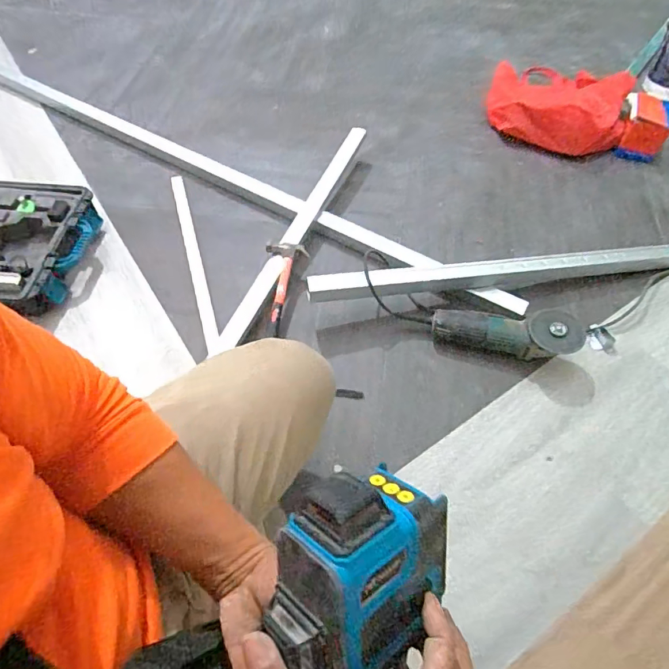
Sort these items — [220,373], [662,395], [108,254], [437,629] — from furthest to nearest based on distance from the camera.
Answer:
1. [108,254]
2. [662,395]
3. [220,373]
4. [437,629]

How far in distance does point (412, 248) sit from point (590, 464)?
0.557 metres

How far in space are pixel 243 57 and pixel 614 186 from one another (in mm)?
1249

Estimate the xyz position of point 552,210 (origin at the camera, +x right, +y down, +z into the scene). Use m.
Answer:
(0.505, -0.288, 1.075)

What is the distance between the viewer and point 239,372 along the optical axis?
58.1cm

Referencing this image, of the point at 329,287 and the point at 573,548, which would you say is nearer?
the point at 573,548

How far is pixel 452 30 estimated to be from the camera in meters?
1.580

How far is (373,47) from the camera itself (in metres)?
1.531

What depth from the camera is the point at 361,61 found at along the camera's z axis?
150.4 cm

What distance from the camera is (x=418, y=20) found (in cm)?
162.1

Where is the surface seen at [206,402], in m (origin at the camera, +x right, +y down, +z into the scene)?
(-0.153, 0.082, 0.555)

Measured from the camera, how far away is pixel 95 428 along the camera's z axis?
14.82 inches

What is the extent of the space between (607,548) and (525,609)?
0.533 ft

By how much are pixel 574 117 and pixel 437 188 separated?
369mm

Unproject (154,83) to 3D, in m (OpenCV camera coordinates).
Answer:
(-0.635, -0.885, 1.637)

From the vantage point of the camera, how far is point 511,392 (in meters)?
0.875

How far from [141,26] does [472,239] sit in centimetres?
144.8

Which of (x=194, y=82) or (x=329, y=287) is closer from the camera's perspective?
(x=329, y=287)

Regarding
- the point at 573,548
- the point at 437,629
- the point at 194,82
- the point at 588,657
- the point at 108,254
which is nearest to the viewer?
the point at 437,629

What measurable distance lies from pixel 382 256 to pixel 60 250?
683 millimetres

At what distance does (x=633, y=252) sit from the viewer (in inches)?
38.24

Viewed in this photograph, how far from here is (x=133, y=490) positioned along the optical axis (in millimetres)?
381

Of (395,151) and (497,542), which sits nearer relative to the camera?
(497,542)
